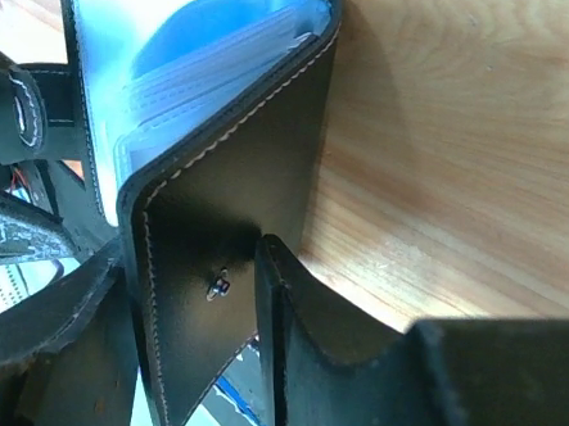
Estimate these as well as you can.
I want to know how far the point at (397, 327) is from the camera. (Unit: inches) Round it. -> 7 in
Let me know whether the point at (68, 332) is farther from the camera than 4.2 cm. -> Yes
